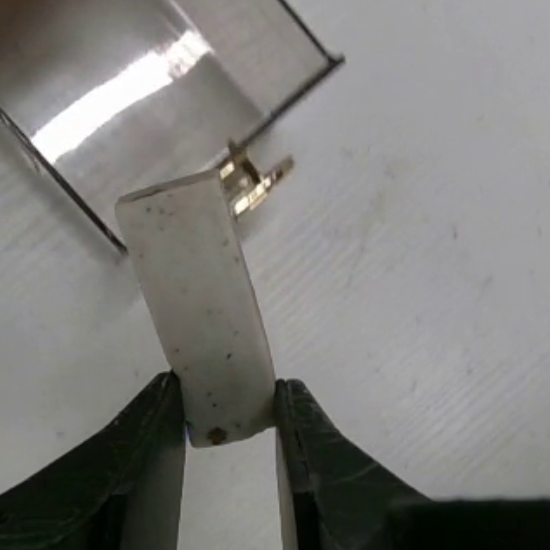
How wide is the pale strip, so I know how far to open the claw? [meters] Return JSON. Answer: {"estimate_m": 0.020}
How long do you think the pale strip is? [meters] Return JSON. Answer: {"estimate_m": 0.052}
